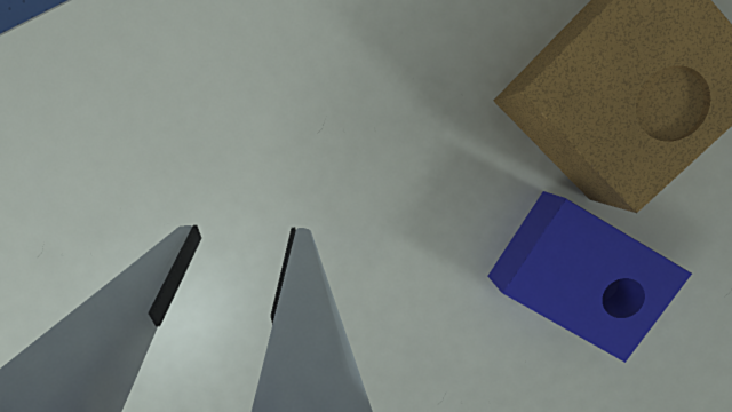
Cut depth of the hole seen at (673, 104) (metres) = 0.004
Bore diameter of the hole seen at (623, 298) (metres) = 0.021
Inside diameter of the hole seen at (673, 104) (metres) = 0.031
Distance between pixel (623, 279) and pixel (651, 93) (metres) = 0.097
